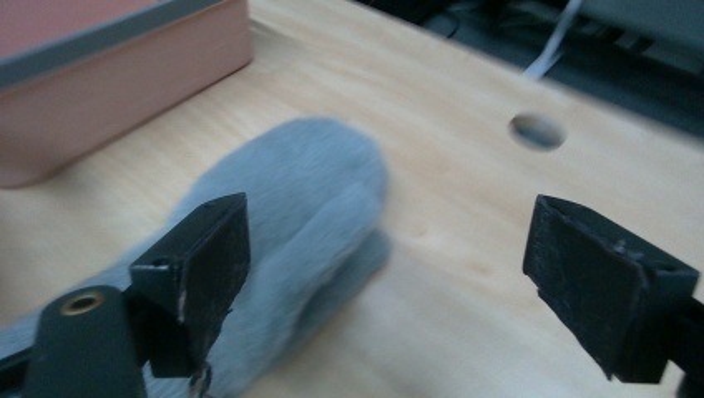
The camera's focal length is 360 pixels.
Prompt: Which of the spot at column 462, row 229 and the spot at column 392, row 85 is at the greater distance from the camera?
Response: the spot at column 392, row 85

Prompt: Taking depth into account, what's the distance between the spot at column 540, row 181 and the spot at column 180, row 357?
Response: 30.1 cm

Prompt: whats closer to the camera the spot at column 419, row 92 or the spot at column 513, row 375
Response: the spot at column 513, row 375

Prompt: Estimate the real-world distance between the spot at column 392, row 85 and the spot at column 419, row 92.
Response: 2.8 cm

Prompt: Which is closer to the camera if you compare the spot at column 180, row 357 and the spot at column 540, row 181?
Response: the spot at column 180, row 357

